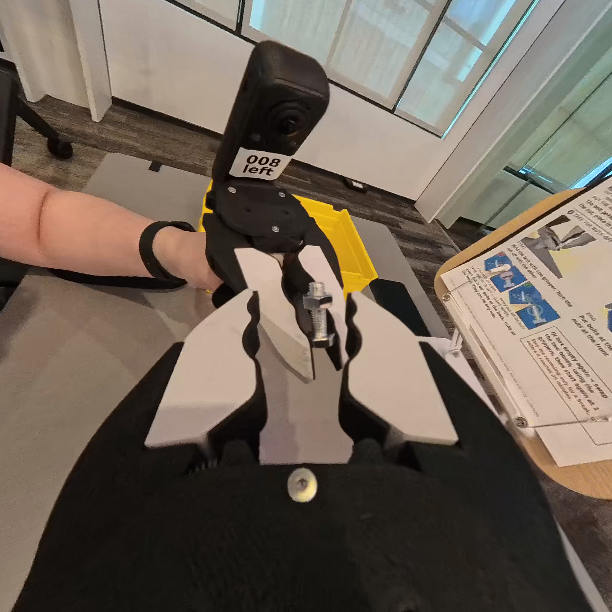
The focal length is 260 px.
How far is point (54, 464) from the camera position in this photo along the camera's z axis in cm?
24.1

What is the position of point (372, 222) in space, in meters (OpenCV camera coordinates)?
(0.211, -0.265, 0.819)

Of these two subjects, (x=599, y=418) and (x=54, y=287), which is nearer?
(x=599, y=418)

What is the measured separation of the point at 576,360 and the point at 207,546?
1.365ft

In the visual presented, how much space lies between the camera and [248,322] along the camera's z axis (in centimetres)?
10.3

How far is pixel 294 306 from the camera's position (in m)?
0.157

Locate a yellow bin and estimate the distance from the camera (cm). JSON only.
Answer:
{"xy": [344, 238], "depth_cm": 55.2}

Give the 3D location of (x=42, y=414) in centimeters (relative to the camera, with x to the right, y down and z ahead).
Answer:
(-26.5, 10.9, 25.9)

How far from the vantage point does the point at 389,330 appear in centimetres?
9.9

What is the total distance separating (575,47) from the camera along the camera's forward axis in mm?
2063

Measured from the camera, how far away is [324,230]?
1.945 ft

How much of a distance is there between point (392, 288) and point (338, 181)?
272.4 centimetres

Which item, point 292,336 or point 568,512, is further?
point 568,512

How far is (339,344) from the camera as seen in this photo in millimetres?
158

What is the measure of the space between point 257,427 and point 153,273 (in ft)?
0.838

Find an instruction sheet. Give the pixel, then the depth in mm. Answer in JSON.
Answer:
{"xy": [529, 331], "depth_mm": 337}

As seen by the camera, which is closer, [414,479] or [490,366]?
[414,479]

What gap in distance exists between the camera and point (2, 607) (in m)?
0.187

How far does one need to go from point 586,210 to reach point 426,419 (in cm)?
45.5

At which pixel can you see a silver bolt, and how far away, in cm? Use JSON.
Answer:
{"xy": [318, 319], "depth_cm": 14.8}
